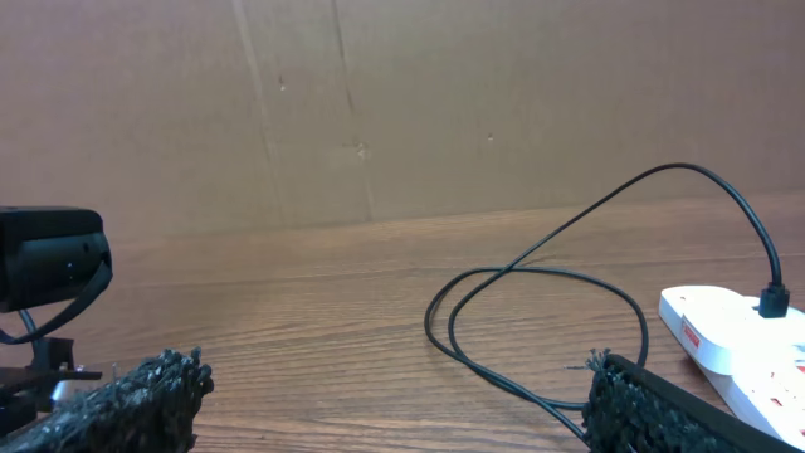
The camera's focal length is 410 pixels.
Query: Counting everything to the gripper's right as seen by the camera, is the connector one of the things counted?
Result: yes
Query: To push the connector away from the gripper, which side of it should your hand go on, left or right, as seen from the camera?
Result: left
